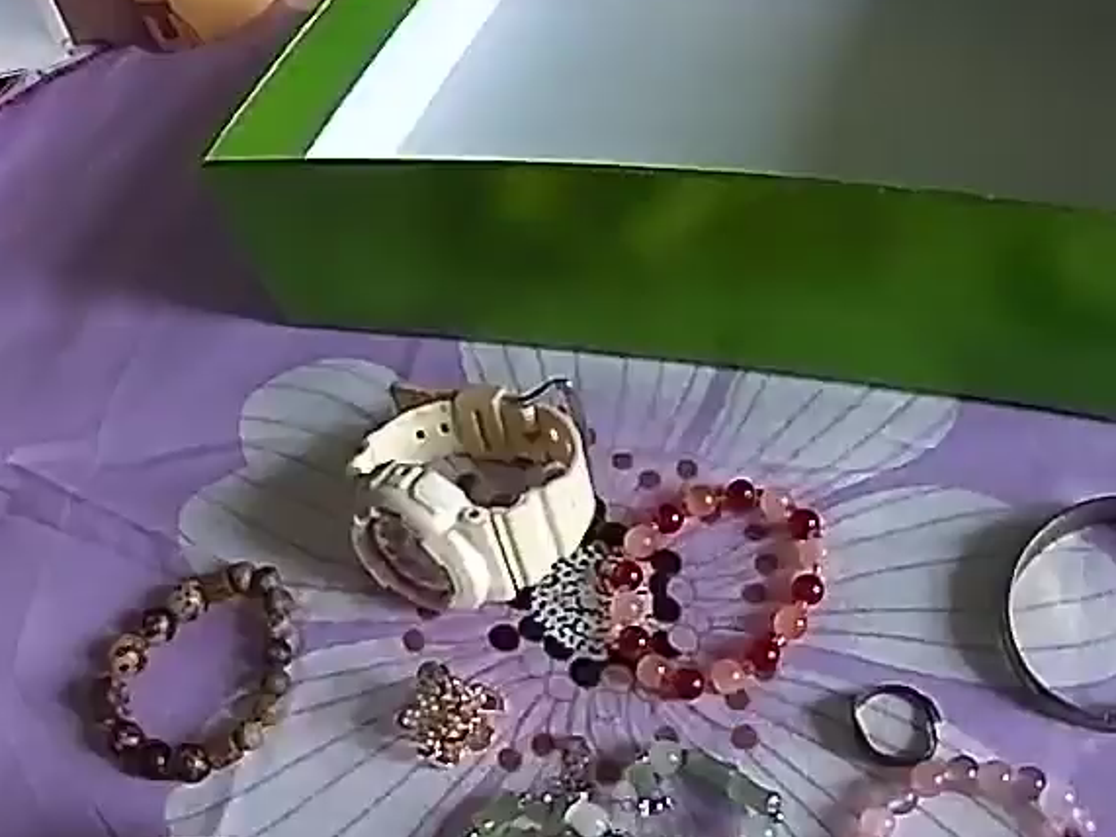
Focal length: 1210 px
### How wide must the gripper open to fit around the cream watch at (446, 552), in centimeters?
about 5.9 centimeters

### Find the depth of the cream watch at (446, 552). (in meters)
about 0.284 meters

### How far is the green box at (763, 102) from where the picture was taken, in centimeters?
about 40.1 centimeters

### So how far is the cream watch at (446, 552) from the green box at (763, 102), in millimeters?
about 215 millimeters

